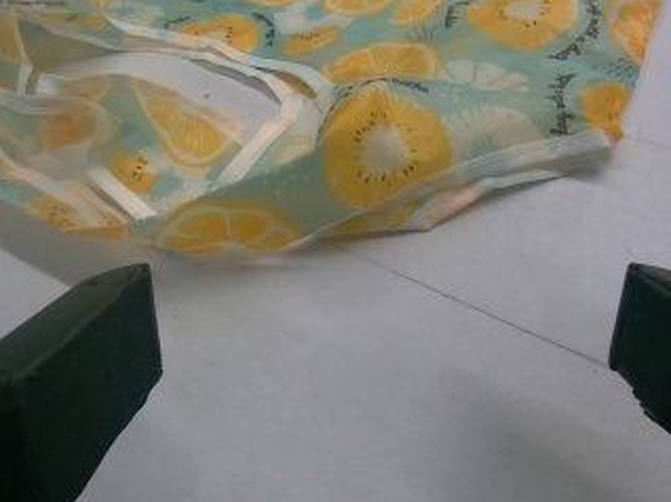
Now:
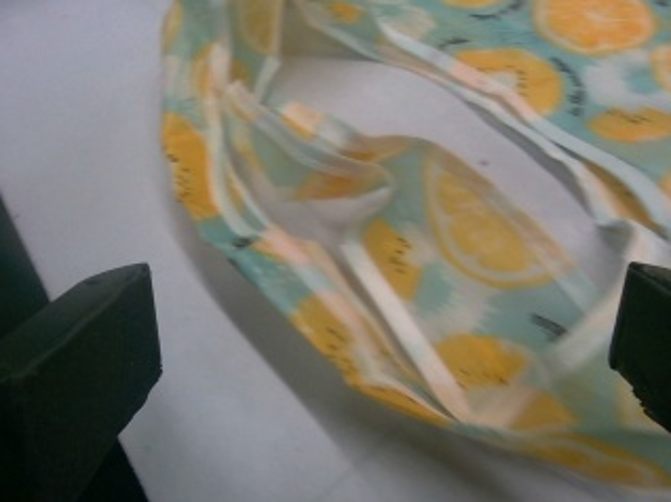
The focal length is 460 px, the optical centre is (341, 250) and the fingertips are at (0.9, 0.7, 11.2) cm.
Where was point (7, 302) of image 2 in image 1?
out of view
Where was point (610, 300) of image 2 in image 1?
[260, 137]
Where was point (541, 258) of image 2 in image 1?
[227, 133]
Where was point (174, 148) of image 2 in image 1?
out of view
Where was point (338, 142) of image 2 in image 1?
[52, 91]
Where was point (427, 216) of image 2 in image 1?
[158, 138]
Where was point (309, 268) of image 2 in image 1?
[45, 182]
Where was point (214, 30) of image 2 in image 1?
out of view
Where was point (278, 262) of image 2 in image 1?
[17, 182]
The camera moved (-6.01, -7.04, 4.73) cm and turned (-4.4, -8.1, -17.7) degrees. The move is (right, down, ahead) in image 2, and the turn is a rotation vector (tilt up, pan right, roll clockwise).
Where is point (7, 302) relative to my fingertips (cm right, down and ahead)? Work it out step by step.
Match in image 1: out of view, so can't triangulate
Depth by eye ≈ 20.0 cm
Right of the camera ≈ -14.7 cm
Down from the camera ≈ 2.3 cm
Offset = (right, down, depth) − fingertips = (-14.7, 2.3, 20.0) − (0.9, 0.7, 11.2) = (-15.6, 1.6, 8.8) cm
Between the fingers? no
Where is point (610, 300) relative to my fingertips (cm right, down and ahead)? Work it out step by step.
Match in image 1: (260, 137)
Lens distortion: small
With the camera's turn undone = (260, 137) rotated by (4.4, 8.1, 17.7) degrees = (368, 91)
Disparity in x = 368 − 610 = -242 px
Pixels from centre = 368 − 341 = 27 px
Depth = (focal length × move right − pixels from centre × move ahead) / disparity = (460 × (-6.01) − 27 × 4.73) / (-242) = (-2764.6 − 127.71) / (-242) = -2892.31 / (-242) = 12.0 cm
Right of the camera = (x − centre x) × depth / focal length = (610 − 341) × 12.0 / 460 = 7.0 cm
Down from the camera = (y − centre y) × depth / focal length = (300 − 250) × 12.0 / 460 = 1.3 cm
Offset = (right, down, depth) − fingertips = (7.0, 1.3, 12.0) − (0.9, 0.7, 11.2) = (6.1, 0.6, 0.8) cm
Between the fingers? no
